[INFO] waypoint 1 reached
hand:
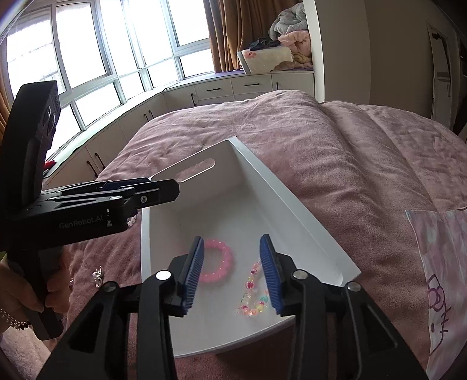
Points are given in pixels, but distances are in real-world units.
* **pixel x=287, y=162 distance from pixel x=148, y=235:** 0.268m.
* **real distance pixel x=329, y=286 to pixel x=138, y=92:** 2.737m.
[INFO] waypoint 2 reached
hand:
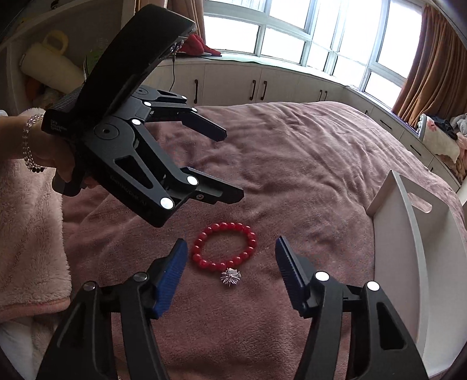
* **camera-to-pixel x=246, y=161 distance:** 0.303m.
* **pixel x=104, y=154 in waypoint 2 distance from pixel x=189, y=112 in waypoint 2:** 0.126m.
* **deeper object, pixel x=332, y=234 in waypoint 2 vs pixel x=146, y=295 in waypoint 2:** Pixel x=332, y=234 in waypoint 2.
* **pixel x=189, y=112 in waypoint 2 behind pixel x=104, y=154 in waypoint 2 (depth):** 0.105m.
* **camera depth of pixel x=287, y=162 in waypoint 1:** 0.337m.
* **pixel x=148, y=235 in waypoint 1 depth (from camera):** 0.203m.
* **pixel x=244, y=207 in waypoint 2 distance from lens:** 0.242m.
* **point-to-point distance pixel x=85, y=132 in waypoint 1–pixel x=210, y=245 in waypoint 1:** 1.672m.
